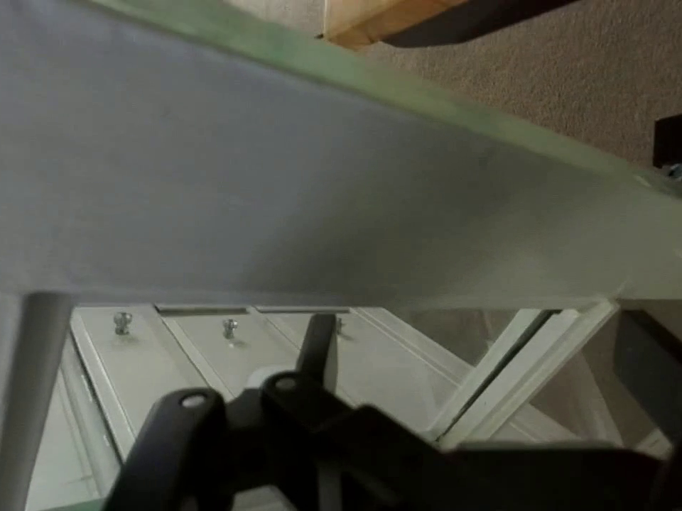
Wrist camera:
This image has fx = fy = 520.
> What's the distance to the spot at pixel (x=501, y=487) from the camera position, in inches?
Estimated at 3.1 inches.
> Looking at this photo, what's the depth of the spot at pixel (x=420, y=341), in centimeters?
Maybe 119.1 centimeters.
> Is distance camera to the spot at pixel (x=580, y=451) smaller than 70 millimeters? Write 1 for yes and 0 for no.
0
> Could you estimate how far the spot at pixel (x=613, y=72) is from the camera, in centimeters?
91.3 centimeters or so.
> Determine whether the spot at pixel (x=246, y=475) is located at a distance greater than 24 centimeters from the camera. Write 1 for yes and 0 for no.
0
